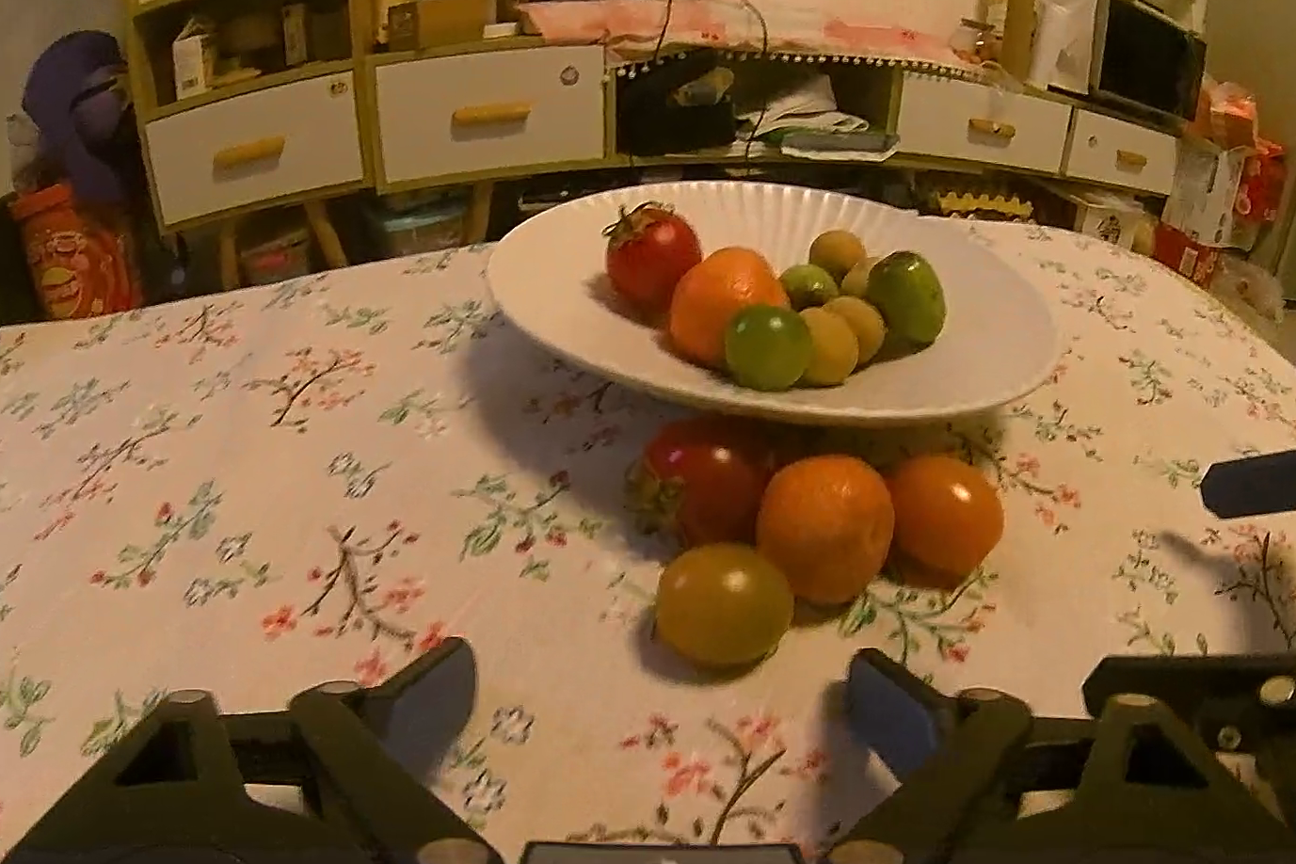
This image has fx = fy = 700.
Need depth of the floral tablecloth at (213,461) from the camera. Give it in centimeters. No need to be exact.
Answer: Approximately 21 centimeters.
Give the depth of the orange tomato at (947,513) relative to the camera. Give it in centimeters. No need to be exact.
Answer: Approximately 17 centimeters.
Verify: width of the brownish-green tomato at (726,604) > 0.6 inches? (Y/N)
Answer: Y.
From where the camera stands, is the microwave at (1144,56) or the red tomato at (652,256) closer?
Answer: The red tomato.
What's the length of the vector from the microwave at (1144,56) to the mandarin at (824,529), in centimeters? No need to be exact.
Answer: Approximately 172 centimeters.
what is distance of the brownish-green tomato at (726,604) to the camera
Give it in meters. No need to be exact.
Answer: Approximately 0.15 meters.
